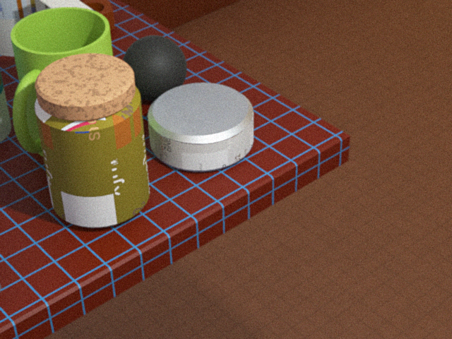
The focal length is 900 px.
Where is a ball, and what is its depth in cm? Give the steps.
Location: (156, 66)
Endpoints: (143, 36), (168, 90)
Span in the image = √((168 − 143)² + (90 − 36)²) = 60 px
Real span ≈ 5.0 cm
Depth = focal length × real span ÷ span in the image = 900 × 5.0 ÷ 60 = 75.0 cm
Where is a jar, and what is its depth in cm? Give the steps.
Location: (92, 139)
Endpoints: (82, 53), (101, 227)
Span in the image = √((101 − 82)² + (227 − 53)²) = 175 px
Real span ≈ 12.5 cm
Depth = focal length × real span ÷ span in the image = 900 × 12.5 ÷ 175 = 64.3 cm
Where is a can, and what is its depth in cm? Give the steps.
Location: (200, 127)
Endpoints: (149, 127), (253, 127)
Span in the image = 253 − 149 = 104 px
Real span ≈ 8.2 cm
Depth = focal length × real span ÷ span in the image = 900 × 8.2 ÷ 104 = 71.0 cm
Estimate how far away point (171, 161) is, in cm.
71.0
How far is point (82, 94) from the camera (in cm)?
60.1
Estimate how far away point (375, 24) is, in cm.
227.7
